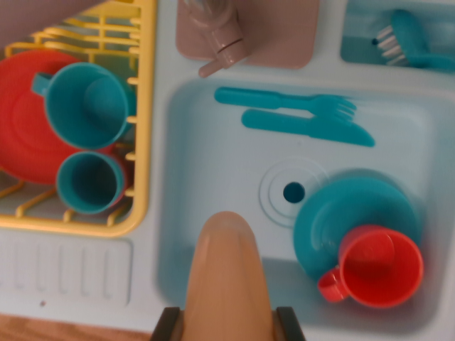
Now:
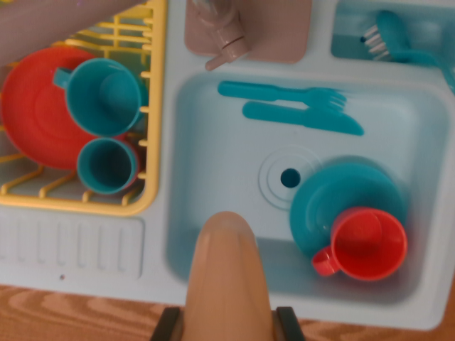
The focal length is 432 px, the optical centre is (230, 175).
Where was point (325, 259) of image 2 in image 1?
[333, 283]
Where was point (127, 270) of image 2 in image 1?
[114, 296]
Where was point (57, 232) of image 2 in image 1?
[36, 255]
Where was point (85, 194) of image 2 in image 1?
[67, 213]
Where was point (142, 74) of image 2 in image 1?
[129, 81]
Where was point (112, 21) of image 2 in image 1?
[97, 21]
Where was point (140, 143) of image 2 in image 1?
[127, 156]
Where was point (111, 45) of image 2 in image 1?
[97, 47]
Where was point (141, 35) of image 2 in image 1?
[129, 37]
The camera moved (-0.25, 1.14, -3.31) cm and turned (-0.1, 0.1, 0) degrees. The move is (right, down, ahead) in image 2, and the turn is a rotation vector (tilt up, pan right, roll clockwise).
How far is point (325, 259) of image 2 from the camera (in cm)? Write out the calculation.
In image 1: (333, 283)
Lens distortion: small
Without the rotation = (333, 283) rotated by (0.1, -0.1, 0) degrees = (332, 282)
Shift in y = 282 - 259 = 23 px
Pixels from centre = 282 - 175 = 107 px
Depth = (focal length * move down - pixels from centre * move ahead) / shift = (432 * 1.14 - 107 * (-3.31)) / 23 = (492.48 - (-354.17)) / 23 = 846.65 / 23 = 36.8 cm
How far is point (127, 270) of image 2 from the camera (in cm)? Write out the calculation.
In image 1: (114, 296)
Lens distortion: small
Without the rotation = (114, 296) rotated by (0.1, -0.1, 0) degrees = (113, 295)
Shift in y = 295 - 270 = 25 px
Pixels from centre = 295 - 175 = 120 px
Depth = (focal length * move down - pixels from centre * move ahead) / shift = (432 * 1.14 - 120 * (-3.31)) / 25 = (492.48 - (-397.2)) / 25 = 889.68 / 25 = 35.6 cm
